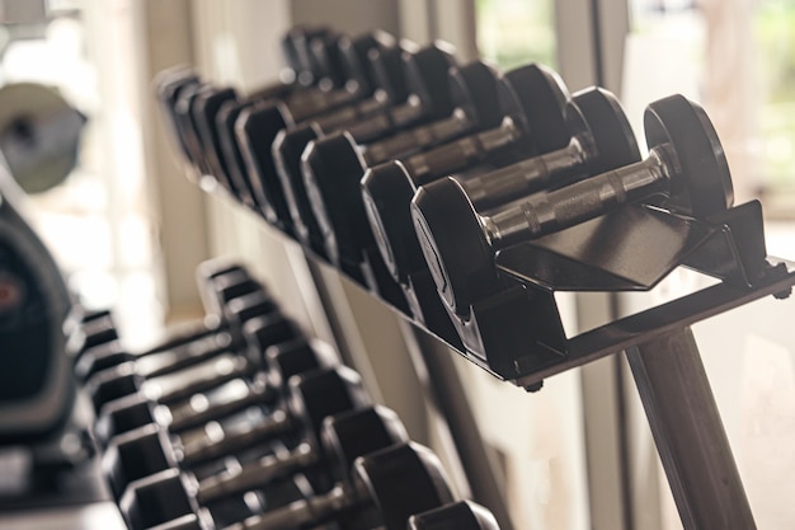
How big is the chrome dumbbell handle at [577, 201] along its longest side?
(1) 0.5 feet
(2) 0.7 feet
(1)
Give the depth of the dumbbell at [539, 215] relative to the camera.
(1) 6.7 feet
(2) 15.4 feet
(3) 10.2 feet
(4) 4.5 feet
(4)
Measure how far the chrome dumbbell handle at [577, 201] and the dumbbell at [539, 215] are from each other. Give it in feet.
0.1 feet
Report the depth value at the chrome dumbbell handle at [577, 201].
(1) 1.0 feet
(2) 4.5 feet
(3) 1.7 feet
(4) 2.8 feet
(2)
